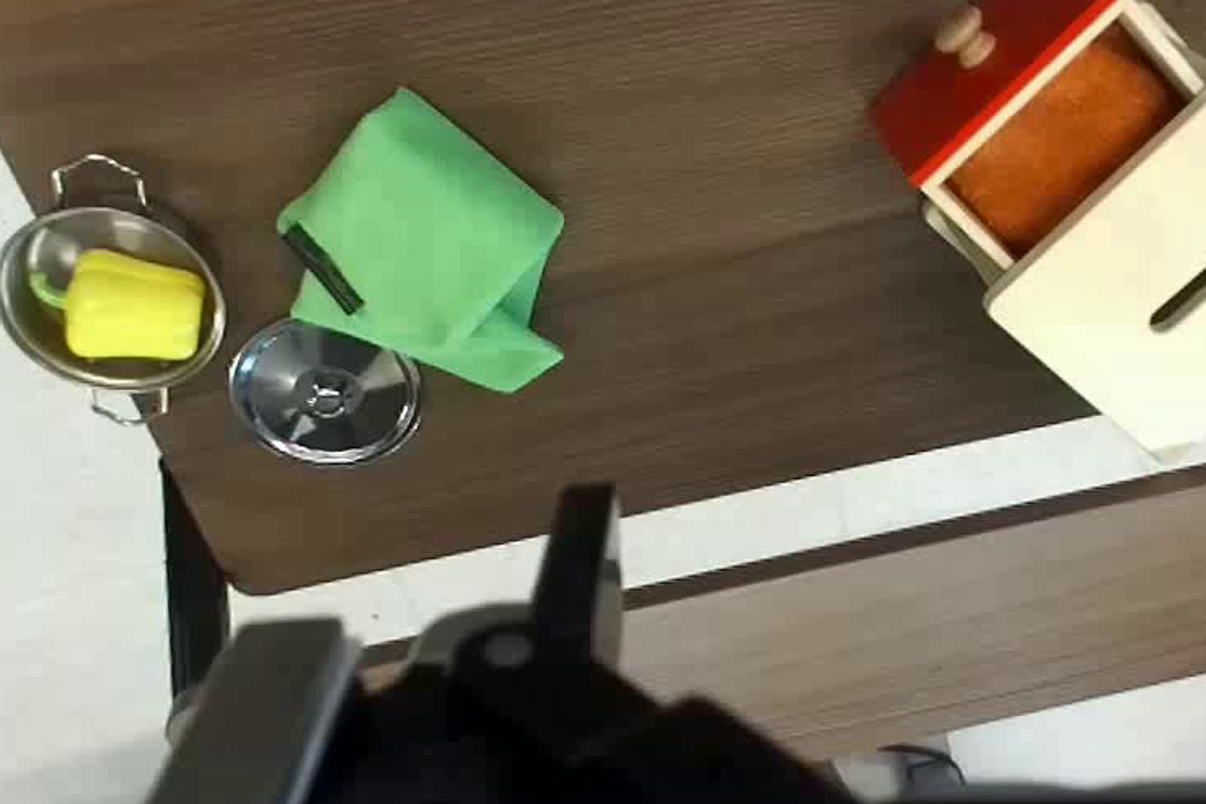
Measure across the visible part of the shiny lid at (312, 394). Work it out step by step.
Actual size: about 9.7 cm
Edge pixels: (230, 370), (415, 426)
Size in the image = sqrt((415 - 230)^2 + (426 - 370)^2) = 193 px
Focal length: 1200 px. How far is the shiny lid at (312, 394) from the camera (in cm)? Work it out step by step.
Distance from the camera = focal length * actual size / size in the image = 1200 * 9.7 / 193 = 60.3 cm
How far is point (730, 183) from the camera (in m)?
0.599
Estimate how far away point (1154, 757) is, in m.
2.221
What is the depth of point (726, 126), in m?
0.582
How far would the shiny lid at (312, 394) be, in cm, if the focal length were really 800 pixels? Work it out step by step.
Distance from the camera = focal length * actual size / size in the image = 800 * 9.7 / 193 = 40.2 cm
